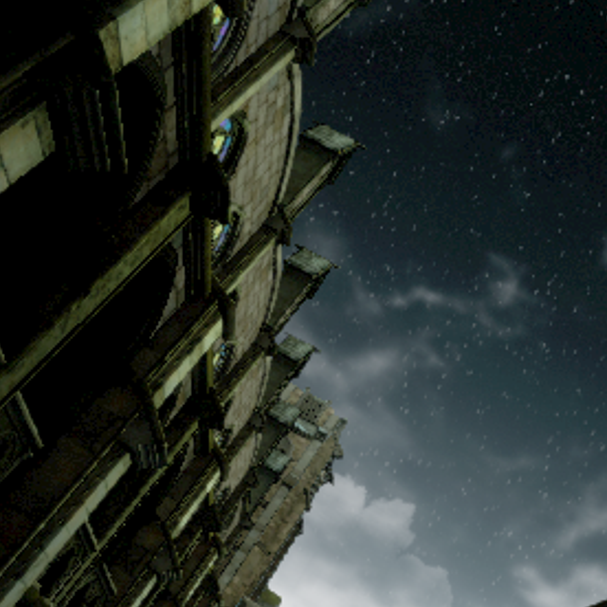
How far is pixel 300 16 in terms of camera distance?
1847 cm

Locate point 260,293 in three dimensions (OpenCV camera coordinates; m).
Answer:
(-1.41, -0.11, 25.56)

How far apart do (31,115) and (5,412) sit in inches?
158

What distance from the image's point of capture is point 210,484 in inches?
681

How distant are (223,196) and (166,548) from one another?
356 inches

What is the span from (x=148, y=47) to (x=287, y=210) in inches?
602

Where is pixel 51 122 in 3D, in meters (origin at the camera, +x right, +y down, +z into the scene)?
(-2.03, -1.39, 6.59)

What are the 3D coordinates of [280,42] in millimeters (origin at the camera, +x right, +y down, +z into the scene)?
(-394, -5630, 17864)

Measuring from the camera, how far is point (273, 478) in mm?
42876

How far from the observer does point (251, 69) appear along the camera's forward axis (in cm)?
1713

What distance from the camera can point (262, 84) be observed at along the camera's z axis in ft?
57.4

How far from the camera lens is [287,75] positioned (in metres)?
19.7

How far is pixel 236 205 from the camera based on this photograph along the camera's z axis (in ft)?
66.4

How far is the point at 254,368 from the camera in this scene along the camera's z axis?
2902 cm

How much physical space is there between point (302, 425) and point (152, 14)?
143ft

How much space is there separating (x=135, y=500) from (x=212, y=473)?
3.72 m

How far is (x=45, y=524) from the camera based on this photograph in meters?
9.98
